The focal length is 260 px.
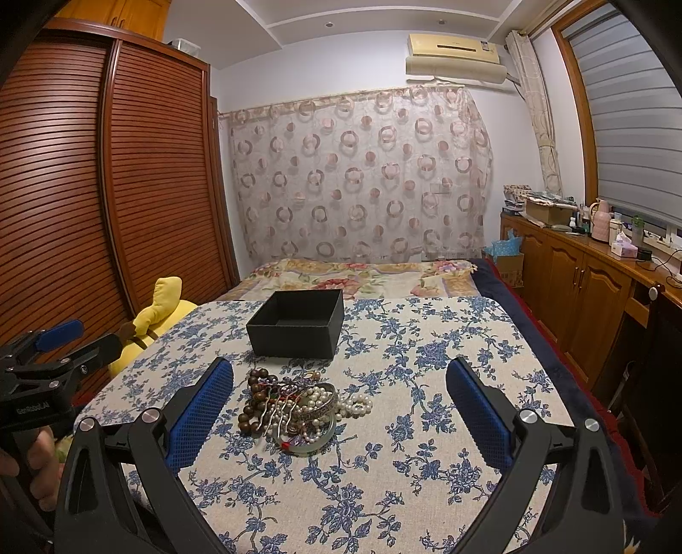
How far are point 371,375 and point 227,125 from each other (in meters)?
2.611

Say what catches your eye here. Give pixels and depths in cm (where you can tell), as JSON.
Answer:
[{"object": "floral tablecloth", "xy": [384, 469], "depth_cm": 20.1}, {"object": "cluttered wooden cabinet", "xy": [597, 273]}, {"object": "brown wooden bead bracelet", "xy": [252, 401]}, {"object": "silver hair comb", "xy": [277, 411], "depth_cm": 26.1}, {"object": "open empty black box", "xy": [296, 324]}]

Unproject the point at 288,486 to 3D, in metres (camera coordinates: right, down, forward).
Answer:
(-0.048, 0.184, 0.190)

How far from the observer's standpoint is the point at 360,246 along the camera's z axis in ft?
7.493

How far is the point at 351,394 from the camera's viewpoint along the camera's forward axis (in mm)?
304

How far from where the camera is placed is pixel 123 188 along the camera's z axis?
701mm

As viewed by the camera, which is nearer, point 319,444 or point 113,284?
point 319,444

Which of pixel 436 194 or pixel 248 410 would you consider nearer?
pixel 248 410

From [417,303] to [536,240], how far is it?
1540 mm

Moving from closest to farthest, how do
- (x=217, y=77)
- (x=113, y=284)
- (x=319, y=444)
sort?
(x=319, y=444) → (x=113, y=284) → (x=217, y=77)

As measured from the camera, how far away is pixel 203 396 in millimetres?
84

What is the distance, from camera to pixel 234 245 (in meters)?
2.426

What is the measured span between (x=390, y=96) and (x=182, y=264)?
2006mm

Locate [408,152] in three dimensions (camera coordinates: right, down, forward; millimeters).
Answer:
(567, -1116, 1915)

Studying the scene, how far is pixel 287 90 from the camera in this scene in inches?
72.54

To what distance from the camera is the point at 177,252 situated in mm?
1068

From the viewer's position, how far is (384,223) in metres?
2.173

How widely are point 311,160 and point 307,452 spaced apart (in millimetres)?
2229
